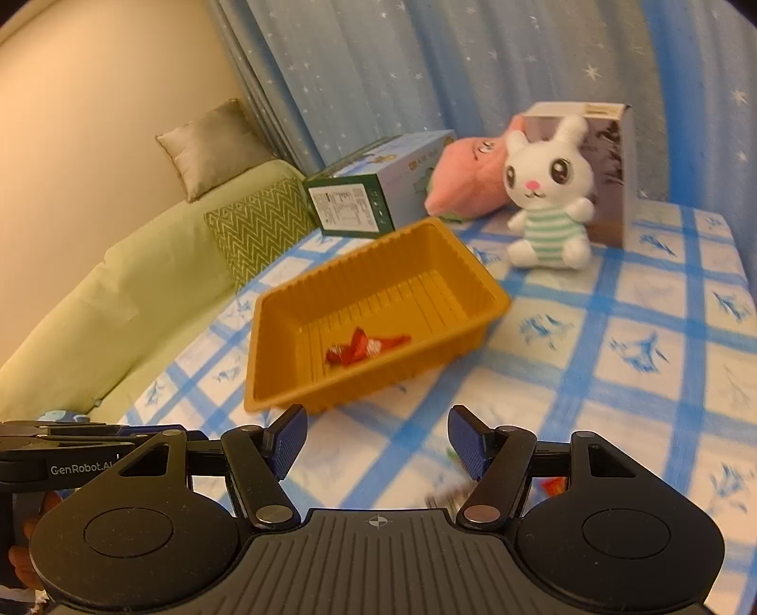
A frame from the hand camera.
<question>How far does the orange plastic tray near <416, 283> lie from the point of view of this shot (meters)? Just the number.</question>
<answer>0.476</answer>
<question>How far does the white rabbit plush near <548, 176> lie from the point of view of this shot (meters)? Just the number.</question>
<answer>0.342</answer>
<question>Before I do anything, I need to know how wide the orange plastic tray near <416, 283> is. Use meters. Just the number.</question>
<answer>0.273</answer>
